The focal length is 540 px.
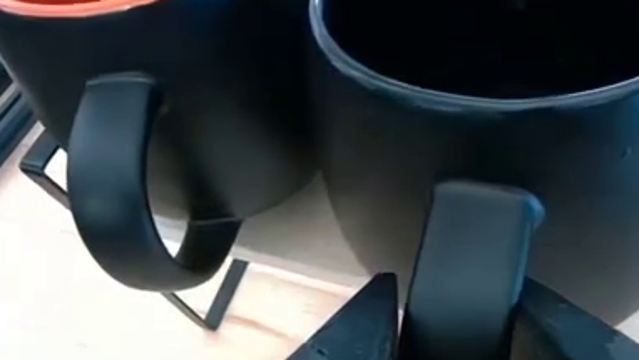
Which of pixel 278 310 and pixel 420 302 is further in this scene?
pixel 278 310

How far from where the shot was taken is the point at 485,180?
0.312 feet

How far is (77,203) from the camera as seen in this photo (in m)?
0.126

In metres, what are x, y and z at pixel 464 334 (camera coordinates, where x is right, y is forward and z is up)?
(0.023, 0.083, -0.024)

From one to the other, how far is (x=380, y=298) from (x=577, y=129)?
0.142 feet

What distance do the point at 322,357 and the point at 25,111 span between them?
20.49 inches

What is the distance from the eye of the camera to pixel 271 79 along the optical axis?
14.8 centimetres

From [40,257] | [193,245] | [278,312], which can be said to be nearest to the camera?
[193,245]

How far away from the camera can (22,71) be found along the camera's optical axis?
14.4cm

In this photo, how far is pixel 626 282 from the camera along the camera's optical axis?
108 millimetres

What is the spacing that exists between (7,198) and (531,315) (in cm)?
48.7

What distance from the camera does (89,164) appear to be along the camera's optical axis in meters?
0.126

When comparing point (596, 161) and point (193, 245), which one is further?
point (193, 245)

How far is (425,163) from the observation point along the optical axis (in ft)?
0.326

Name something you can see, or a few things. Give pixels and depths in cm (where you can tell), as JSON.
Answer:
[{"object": "orange-red mug", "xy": [127, 52], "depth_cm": 13.1}, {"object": "black-lined mug", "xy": [531, 101]}]

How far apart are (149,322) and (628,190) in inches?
13.77

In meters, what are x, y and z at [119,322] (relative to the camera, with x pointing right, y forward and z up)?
(-0.134, 0.389, -0.097)

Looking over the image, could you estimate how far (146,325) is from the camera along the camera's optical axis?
383 millimetres
